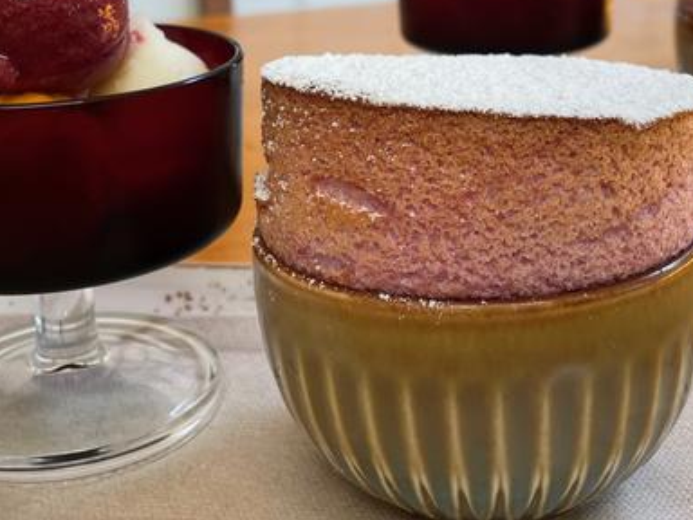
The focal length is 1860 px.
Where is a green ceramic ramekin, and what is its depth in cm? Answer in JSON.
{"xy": [486, 385], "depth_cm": 39.6}
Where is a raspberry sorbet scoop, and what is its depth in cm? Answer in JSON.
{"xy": [24, 11], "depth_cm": 43.5}
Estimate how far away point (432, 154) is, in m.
0.40
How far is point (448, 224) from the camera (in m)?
0.40
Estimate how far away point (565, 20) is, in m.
0.67
